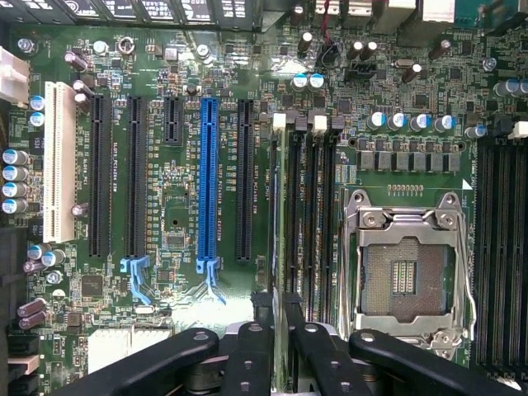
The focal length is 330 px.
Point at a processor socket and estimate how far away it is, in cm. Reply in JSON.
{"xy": [407, 296], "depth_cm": 19.3}
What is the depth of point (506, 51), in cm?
19.7
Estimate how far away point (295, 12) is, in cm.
18.0
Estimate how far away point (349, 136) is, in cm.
19.3
